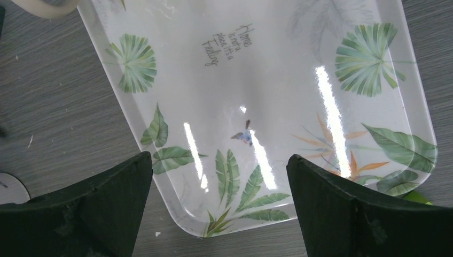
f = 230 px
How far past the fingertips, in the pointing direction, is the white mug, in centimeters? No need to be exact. 11
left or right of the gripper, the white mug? left
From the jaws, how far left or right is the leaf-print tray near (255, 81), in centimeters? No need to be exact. right: 4
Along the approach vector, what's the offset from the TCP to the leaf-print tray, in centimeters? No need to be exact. 12
